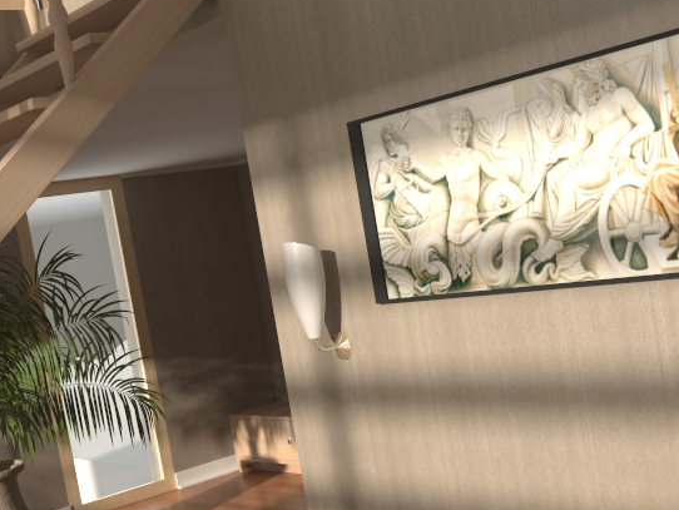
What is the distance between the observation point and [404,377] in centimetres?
298

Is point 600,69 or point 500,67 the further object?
point 500,67

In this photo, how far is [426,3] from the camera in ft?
8.99

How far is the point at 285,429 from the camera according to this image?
26.4 ft

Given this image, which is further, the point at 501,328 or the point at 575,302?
the point at 501,328

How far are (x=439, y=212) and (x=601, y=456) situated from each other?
0.71 m

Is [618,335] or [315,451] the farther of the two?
[315,451]

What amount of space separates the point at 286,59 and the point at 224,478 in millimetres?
5767

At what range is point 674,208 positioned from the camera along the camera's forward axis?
2.30 meters

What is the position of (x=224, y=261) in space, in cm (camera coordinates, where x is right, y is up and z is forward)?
(-91, -5, 880)

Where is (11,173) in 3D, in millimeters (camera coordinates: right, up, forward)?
(-843, 209, 2855)

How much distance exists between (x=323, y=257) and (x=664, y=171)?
1.12 metres

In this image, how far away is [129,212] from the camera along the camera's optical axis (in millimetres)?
8278

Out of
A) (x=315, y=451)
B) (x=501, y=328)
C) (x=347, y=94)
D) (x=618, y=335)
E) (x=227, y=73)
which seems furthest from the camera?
(x=227, y=73)

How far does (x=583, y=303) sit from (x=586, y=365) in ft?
0.46

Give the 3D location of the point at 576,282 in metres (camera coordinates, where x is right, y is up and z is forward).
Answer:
(0.53, -0.06, 2.49)

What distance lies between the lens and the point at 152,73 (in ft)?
13.5

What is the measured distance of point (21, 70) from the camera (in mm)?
3454

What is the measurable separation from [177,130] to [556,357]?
12.7 ft

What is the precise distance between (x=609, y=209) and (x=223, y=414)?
6.55 metres

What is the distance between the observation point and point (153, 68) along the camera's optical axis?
4024 millimetres

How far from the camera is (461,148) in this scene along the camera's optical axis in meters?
2.70

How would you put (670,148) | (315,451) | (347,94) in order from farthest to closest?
(315,451) > (347,94) > (670,148)
